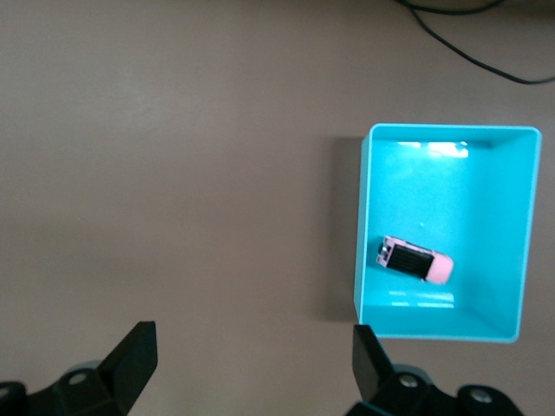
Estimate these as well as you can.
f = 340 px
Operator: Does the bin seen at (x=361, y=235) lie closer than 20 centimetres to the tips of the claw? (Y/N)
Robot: N
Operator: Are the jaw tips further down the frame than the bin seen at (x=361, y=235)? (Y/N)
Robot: Y
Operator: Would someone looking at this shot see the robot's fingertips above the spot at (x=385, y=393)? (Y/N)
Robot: Y
